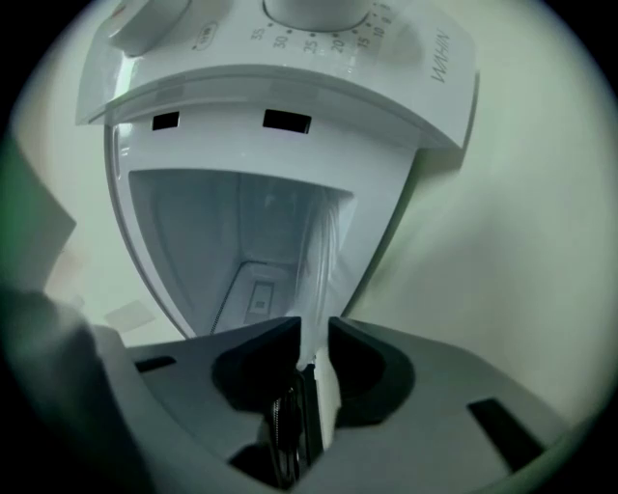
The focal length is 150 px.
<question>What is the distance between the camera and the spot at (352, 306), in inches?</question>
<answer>6.5</answer>
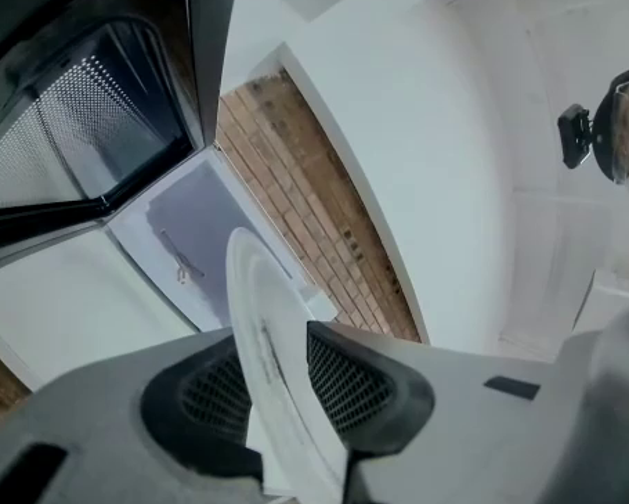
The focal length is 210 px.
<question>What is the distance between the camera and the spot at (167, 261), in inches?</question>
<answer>13.8</answer>
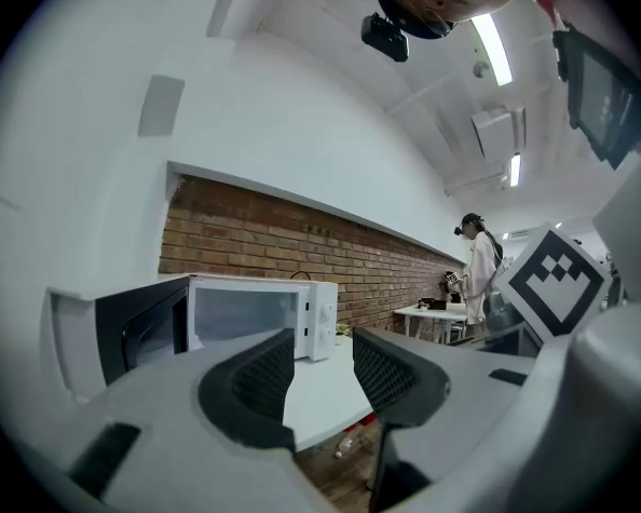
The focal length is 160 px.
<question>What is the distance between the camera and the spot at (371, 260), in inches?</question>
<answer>49.0</answer>
